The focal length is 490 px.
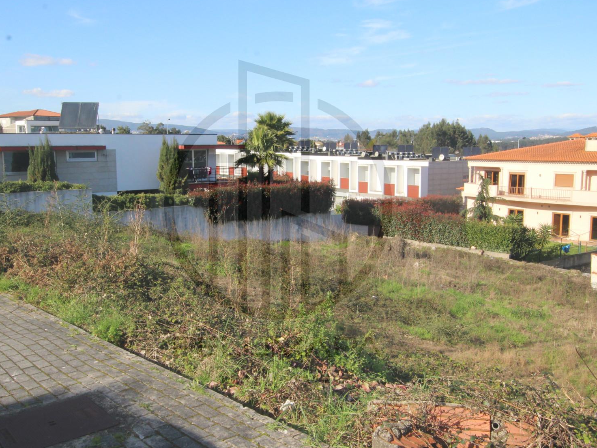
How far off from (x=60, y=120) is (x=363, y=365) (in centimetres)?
2347

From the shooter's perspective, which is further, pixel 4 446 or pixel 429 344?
pixel 429 344

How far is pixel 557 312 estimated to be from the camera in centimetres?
1298

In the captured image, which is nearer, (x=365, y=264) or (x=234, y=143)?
(x=365, y=264)

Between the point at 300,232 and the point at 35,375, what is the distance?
16.7 metres

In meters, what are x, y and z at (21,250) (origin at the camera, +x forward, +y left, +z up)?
(8.63, 4.99, -0.47)

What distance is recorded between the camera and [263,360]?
496cm

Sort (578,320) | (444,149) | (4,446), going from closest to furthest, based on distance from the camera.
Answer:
1. (4,446)
2. (578,320)
3. (444,149)

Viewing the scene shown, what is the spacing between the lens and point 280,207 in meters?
21.1

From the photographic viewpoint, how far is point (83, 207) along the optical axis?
31.3 feet

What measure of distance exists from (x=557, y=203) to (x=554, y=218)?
1132mm

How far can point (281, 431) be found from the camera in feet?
12.5

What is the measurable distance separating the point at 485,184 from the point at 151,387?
23685mm

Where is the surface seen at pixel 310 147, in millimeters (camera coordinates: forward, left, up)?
(39326, -905, 6098)

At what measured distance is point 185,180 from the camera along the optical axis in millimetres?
21485

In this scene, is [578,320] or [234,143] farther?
[234,143]

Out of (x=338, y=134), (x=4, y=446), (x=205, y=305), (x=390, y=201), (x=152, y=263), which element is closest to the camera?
(x=4, y=446)

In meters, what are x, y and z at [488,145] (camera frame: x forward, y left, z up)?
(63.38, -24.12, 9.94)

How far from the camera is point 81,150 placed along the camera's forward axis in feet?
68.3

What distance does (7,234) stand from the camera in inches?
380

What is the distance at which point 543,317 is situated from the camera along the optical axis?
490 inches

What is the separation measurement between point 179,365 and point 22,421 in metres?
1.65

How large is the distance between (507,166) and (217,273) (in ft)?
87.4
